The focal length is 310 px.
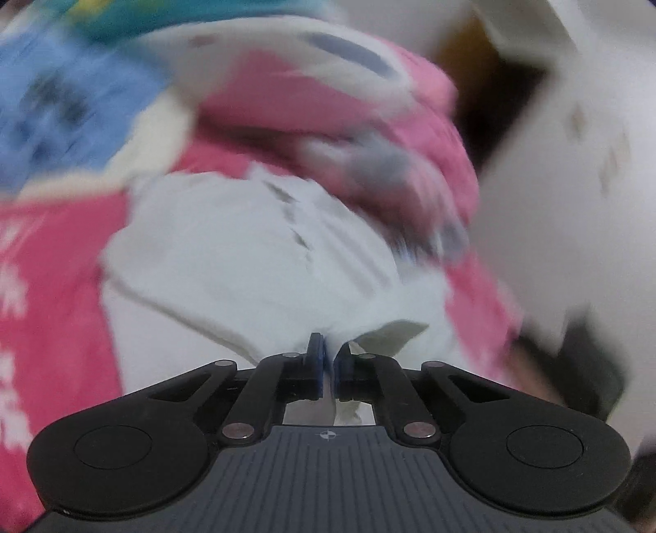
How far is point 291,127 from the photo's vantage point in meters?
0.491

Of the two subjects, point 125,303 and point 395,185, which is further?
point 395,185

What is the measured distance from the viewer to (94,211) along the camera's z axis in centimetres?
20.0

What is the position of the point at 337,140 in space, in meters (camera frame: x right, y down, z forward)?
(0.016, -0.237, 0.537)

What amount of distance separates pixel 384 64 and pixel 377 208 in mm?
298

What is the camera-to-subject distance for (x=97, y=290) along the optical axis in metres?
0.157

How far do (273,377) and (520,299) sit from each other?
1778 millimetres

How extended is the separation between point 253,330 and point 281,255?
0.118 metres

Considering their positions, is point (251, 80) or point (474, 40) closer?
point (251, 80)

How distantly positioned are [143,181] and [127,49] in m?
0.291

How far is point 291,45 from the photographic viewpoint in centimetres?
36.1

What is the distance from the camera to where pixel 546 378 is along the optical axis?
362mm

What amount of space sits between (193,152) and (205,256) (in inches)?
9.46

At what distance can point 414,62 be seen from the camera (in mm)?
682

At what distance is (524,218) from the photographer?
1.580 meters

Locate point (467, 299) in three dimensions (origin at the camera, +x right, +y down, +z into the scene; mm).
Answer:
(296, 66, 605)

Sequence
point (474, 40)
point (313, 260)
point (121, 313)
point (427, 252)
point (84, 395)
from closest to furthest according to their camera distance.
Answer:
point (84, 395)
point (121, 313)
point (313, 260)
point (427, 252)
point (474, 40)

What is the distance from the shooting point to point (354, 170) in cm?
52.1

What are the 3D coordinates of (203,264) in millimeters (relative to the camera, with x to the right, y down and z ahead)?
(-99, -3, 227)

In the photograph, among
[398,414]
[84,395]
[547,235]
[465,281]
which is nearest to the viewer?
[398,414]

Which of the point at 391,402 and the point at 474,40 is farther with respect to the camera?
the point at 474,40

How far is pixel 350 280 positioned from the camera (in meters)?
0.359
